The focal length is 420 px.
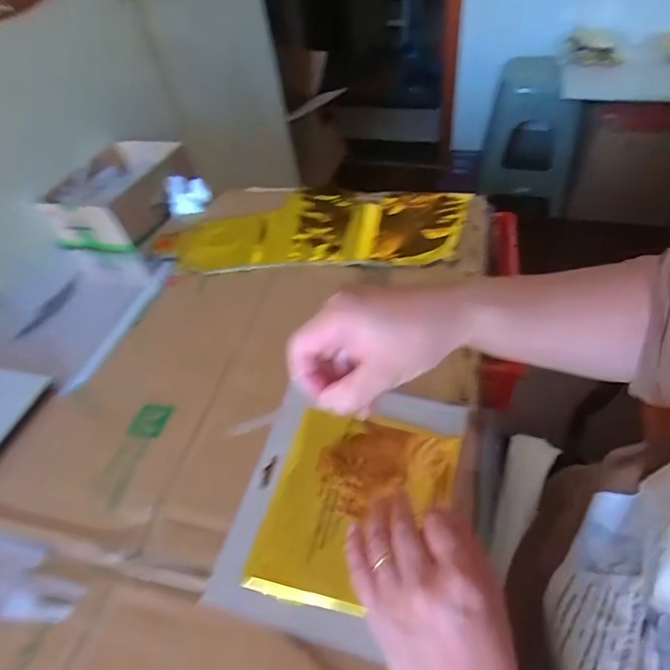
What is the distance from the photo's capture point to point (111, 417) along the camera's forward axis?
16.26 inches

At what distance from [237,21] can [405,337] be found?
4.070ft

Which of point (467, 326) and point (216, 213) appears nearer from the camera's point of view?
point (467, 326)

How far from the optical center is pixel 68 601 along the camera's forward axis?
318 millimetres

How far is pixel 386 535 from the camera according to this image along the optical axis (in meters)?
0.29

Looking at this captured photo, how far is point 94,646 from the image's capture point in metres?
0.30

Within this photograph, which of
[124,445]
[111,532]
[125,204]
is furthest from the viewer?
[125,204]

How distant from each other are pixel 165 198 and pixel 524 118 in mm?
1659

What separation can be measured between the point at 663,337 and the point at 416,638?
25.3 centimetres

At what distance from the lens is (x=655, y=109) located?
1.44m

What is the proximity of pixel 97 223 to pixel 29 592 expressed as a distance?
1.410 ft

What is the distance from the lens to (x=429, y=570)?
250mm

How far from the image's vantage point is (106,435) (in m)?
0.41

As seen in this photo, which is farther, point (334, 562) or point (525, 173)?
point (525, 173)

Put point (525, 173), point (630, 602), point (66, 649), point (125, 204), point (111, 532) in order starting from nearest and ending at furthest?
point (630, 602) < point (66, 649) < point (111, 532) < point (125, 204) < point (525, 173)

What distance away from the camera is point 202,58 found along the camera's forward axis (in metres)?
1.20

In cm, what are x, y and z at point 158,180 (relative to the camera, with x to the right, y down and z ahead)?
(-25.3, -22.5, 62.1)

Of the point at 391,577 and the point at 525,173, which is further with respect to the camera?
the point at 525,173

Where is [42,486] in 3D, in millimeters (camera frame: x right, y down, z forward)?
(-249, 129, 382)

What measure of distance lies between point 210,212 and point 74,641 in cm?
52.6

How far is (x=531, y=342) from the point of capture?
29.6 cm

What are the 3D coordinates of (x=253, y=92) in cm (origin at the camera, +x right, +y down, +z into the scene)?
(-25.2, -75.8, 131.0)

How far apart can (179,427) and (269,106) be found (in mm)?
1237
